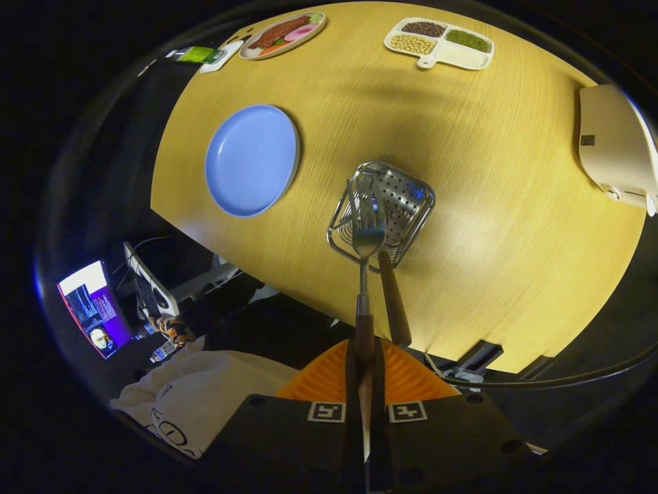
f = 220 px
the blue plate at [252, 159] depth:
34.1 cm
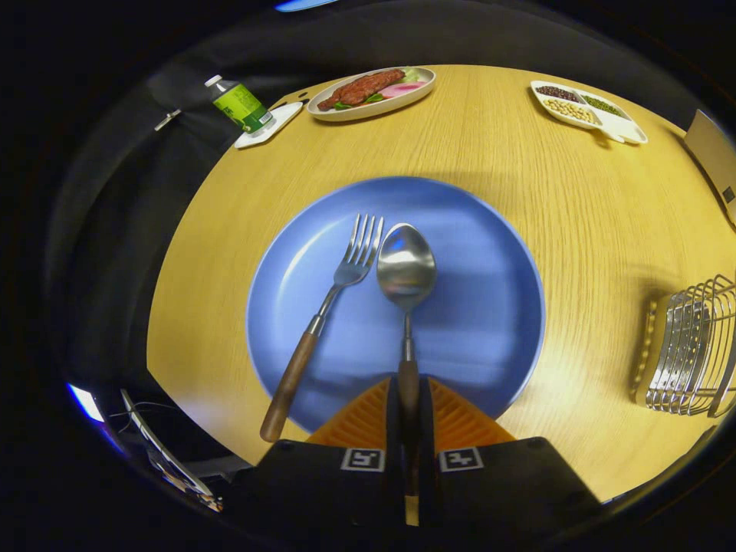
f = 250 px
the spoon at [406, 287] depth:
16.2 cm
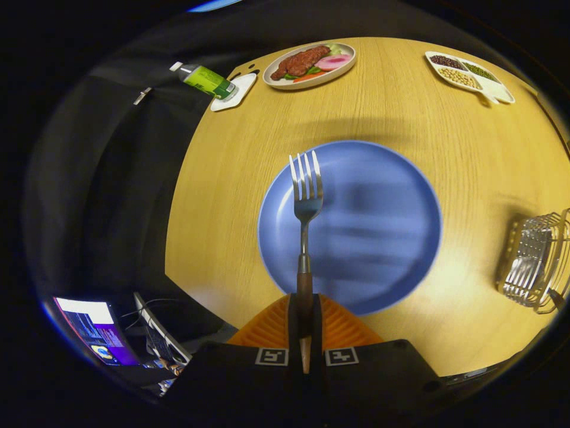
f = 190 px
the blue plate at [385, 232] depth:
18.6 cm
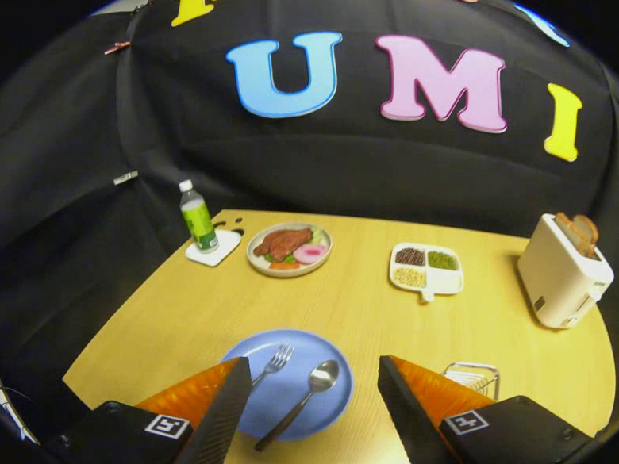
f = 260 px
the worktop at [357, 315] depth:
43.5 cm
